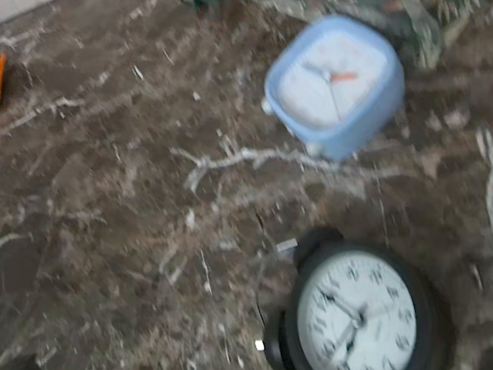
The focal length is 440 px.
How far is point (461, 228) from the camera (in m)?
0.27
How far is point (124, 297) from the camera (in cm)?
37.4
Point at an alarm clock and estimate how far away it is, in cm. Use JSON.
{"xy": [337, 80], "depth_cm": 33.0}
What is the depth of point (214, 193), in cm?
37.7
